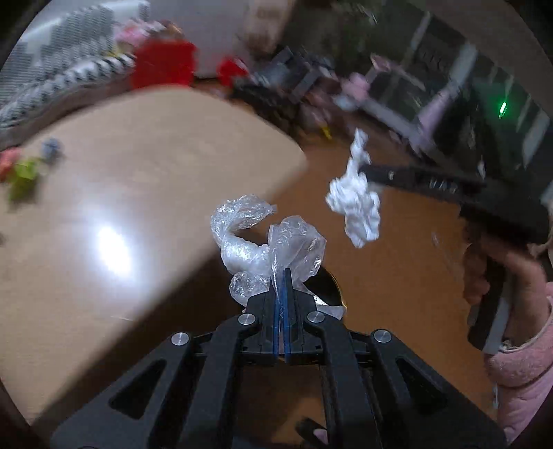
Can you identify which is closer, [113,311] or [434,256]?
[113,311]

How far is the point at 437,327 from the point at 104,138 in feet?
4.667

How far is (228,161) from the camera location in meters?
0.306

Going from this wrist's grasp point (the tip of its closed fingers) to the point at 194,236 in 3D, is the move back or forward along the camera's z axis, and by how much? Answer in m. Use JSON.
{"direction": "forward", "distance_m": 0.078}

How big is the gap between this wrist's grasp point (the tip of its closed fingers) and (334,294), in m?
0.382

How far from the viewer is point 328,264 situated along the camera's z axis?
32.65 inches

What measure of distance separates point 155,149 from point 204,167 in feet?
0.308

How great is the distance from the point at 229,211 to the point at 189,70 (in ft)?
3.389

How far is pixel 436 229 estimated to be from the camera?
1.340 metres

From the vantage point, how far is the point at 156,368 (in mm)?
52

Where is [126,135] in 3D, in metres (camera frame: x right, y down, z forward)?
(-0.267, -0.156, 0.282)

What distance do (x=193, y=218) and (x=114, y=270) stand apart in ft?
0.340

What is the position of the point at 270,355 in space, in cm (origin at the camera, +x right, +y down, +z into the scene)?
(-0.2, 4.8, 6.6)

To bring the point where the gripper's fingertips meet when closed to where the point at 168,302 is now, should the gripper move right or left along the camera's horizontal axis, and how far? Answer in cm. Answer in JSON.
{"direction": "left", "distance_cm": 9.8}

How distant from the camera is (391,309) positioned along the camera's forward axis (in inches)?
30.46

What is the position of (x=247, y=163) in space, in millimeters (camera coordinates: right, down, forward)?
(-45, -93, 315)

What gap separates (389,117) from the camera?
8.521 ft

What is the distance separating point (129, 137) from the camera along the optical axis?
0.280 meters

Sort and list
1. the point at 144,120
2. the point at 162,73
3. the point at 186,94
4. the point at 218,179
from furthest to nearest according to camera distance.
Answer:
the point at 162,73 > the point at 186,94 > the point at 144,120 > the point at 218,179

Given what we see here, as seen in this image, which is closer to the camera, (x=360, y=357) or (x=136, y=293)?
(x=360, y=357)

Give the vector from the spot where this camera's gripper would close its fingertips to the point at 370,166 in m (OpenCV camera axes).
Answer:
(0.089, -0.090, 0.054)

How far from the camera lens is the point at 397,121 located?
2549 millimetres

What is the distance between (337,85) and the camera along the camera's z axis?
1387 millimetres

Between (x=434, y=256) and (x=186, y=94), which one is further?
(x=434, y=256)

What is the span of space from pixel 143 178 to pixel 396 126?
3404 mm

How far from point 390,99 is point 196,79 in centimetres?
262.6

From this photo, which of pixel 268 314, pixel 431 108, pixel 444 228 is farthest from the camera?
pixel 431 108
